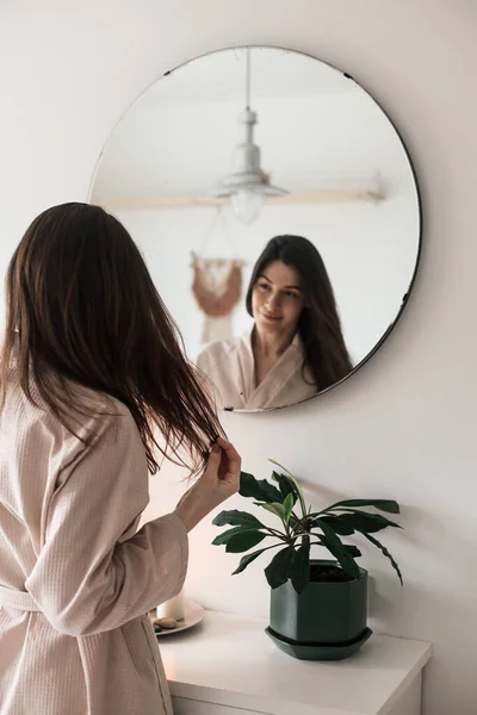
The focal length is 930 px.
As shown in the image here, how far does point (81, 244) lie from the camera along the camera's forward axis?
1306 mm

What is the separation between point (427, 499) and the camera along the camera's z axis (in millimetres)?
1763

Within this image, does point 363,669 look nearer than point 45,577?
No

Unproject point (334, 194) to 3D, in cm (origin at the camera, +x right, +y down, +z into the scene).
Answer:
(18, -31, 178)

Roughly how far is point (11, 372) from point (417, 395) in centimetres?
80

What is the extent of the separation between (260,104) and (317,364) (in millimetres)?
526

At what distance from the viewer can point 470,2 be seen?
66.8 inches

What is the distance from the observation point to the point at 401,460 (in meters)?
1.78

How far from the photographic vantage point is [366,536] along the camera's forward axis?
5.58 feet

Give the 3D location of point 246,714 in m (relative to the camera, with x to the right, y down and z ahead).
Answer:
(0.01, 0.58, 1.52)

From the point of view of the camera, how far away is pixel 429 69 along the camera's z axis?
1.73 meters

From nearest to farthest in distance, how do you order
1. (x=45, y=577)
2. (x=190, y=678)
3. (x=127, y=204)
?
(x=45, y=577), (x=190, y=678), (x=127, y=204)

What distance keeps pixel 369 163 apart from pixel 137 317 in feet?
2.13

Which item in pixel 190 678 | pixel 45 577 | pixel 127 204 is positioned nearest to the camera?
pixel 45 577

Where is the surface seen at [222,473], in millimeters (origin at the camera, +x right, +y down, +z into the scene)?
(-25, 182, 1457)

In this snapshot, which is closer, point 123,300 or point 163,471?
point 123,300

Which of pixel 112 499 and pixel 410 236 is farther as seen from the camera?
pixel 410 236

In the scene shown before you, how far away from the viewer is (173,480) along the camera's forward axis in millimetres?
2004

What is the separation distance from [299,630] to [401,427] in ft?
1.40

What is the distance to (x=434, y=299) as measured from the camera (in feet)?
5.72

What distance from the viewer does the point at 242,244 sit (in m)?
1.87

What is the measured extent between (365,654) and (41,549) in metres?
0.72

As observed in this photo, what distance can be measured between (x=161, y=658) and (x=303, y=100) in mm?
1067
